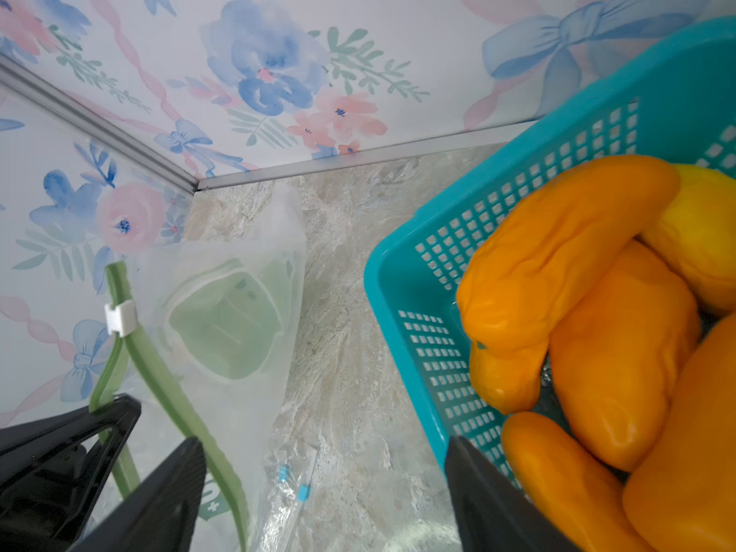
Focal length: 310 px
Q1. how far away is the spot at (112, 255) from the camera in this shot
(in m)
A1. 0.550m

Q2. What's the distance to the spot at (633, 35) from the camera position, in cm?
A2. 28.2cm

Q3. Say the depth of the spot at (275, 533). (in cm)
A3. 34.1cm

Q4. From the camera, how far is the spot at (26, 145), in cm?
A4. 43.5cm

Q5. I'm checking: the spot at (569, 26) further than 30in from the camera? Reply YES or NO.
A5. NO

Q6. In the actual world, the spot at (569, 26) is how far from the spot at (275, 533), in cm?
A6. 54.4cm

